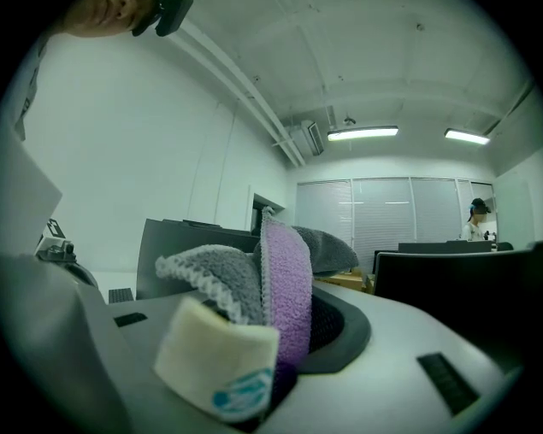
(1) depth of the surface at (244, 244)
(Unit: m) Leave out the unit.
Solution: 0.151
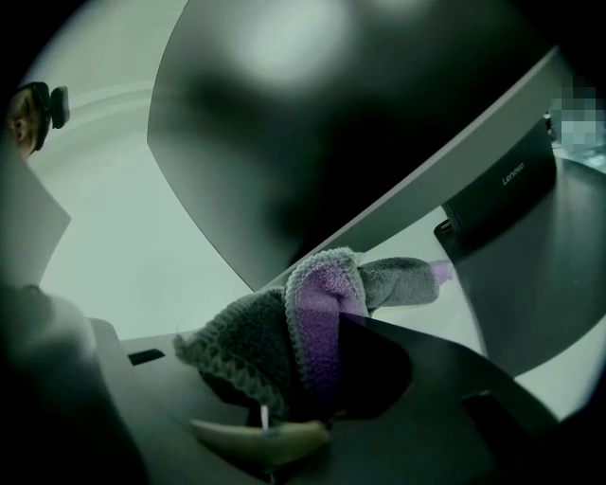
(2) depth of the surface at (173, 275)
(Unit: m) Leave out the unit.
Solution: 0.590
